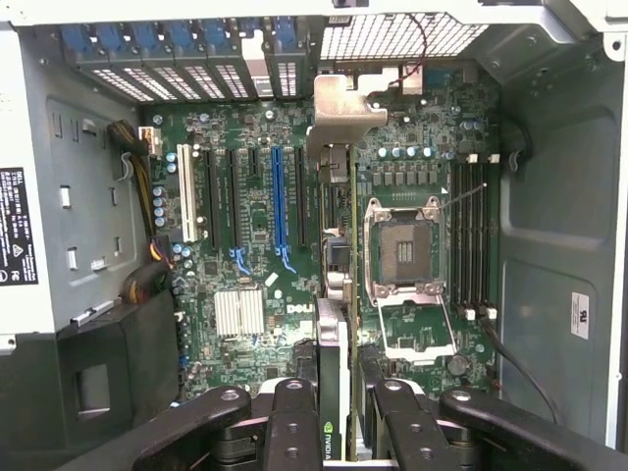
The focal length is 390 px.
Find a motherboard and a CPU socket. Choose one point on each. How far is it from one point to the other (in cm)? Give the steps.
Motherboard: at (251, 221), depth: about 35.3 cm
CPU socket: at (404, 237), depth: about 35.8 cm
Difference across the image: about 14.2 cm
Depth difference = 35.8 - 35.3 = 0.5 cm
Distance = sqrt(difference across the image^2 + depth difference^2) = sqrt(14.2^2 + 0.5^2) = 14.2 cm
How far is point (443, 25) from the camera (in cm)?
25.2
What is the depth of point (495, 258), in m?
0.366
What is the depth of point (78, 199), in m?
0.245
